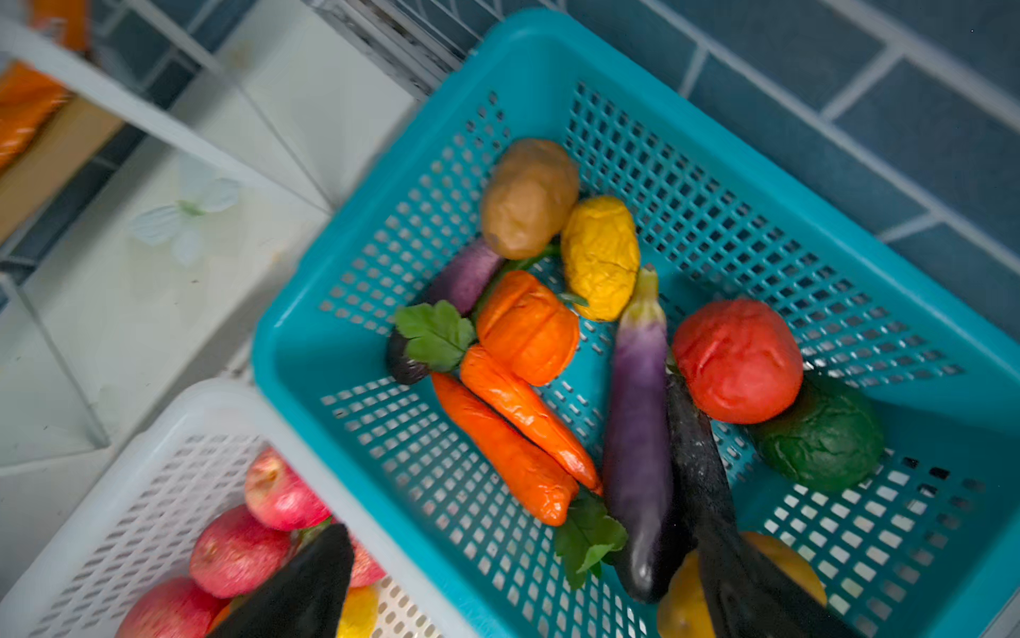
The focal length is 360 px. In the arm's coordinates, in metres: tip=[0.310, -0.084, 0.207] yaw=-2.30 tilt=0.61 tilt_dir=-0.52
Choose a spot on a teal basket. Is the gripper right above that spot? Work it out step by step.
Teal basket: pixel (341, 309)
Going straight down, the gripper lands at: (547, 440)
Error right in the image ≈ -0.126 m
Error up in the image ≈ 0.081 m
Image right, in the arm's axes = (cos(yaw), sin(yaw)) = (cos(-2.30), sin(-2.30)) = (-0.666, -0.746)
Image up, in the arm's axes = (-sin(yaw), cos(yaw)) = (0.746, -0.666)
Move = error right × image right + error up × image up = -0.126 × (-0.666, -0.746) + 0.081 × (0.746, -0.666) = (0.144, 0.040) m
New position = tip + move = (0.310, -0.084) + (0.144, 0.040) = (0.454, -0.044) m
Length of the move = √(0.144² + 0.040²) = 0.149 m
Lined up (within 0.02 m)? 0.149 ≥ 0.02, so no
